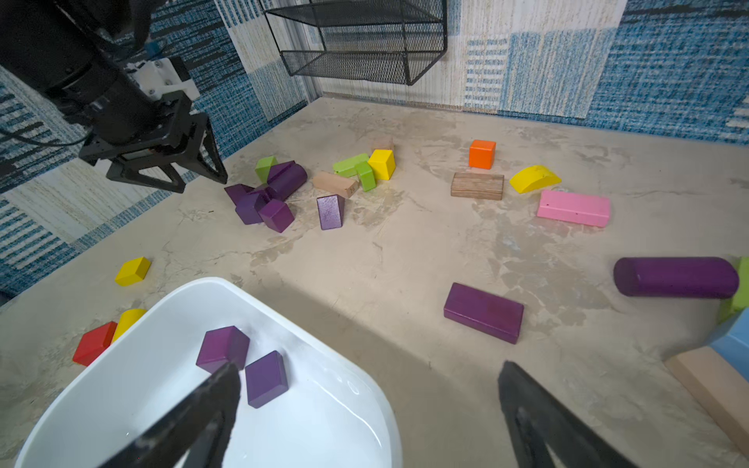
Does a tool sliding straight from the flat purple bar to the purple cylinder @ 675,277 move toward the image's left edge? no
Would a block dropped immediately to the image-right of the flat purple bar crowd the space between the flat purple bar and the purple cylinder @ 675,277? yes
